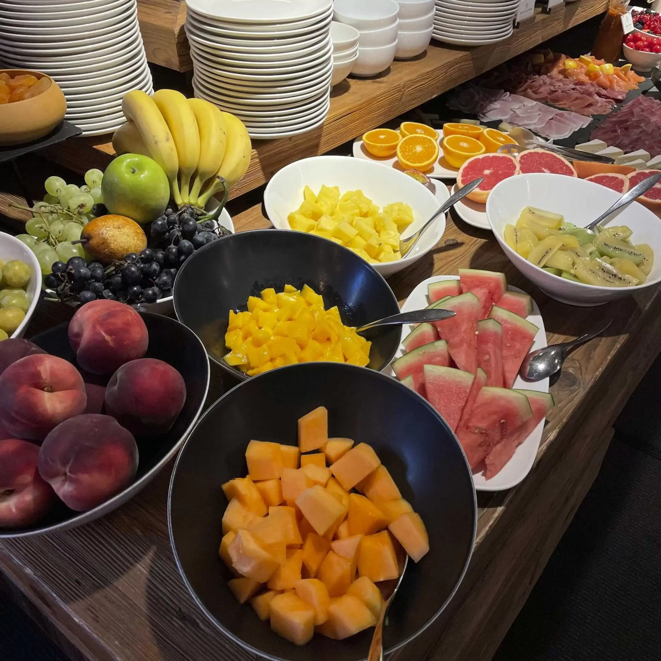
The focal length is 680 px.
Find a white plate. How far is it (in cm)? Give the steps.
Position in the image: (533, 440)
Opposite edges: (438, 275), (527, 472)
Span in pixels = √((527 - 438)² + (472 - 275)²) = 216 px
True span ≈ 21.9 cm
Depth = focal length · true span / span in pixels = 680 · 21.9 / 216 = 68.9 cm
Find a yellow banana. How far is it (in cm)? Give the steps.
Position in the image: (181, 133)
Opposite edges: (170, 89), (188, 203)
Span in pixels = √((188 - 170)² + (203 - 89)²) = 115 px
True span ≈ 13.9 cm
Depth = focal length · true span / span in pixels = 680 · 13.9 / 115 = 82.2 cm
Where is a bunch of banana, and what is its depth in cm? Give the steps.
Position in the image: (185, 142)
Opposite edges: (121, 106), (243, 174)
Span in pixels = √((243 - 121)² + (174 - 106)²) = 140 px
True span ≈ 17.0 cm
Depth = focal length · true span / span in pixels = 680 · 17.0 / 140 = 82.6 cm
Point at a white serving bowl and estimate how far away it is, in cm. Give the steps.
Position in the image: (353, 180)
Opposite edges: (274, 174), (443, 219)
Span in pixels = √((443 - 274)² + (219 - 174)²) = 175 px
True span ≈ 25.3 cm
Depth = focal length · true span / span in pixels = 680 · 25.3 / 175 = 98.3 cm
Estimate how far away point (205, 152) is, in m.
0.827
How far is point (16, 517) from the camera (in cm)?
53.5
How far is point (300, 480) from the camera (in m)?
0.601
